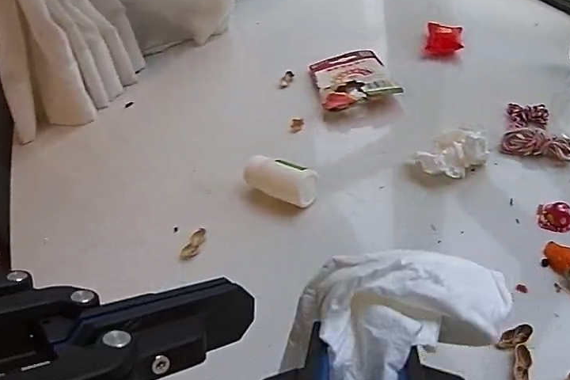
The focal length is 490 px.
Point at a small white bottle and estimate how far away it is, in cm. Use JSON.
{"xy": [277, 178], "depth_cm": 40.5}
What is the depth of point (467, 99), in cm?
50.2
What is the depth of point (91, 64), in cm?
52.0
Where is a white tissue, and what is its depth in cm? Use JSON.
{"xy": [457, 150], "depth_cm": 42.0}
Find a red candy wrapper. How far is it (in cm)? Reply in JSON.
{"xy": [440, 39], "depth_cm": 56.0}
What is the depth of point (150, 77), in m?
0.60
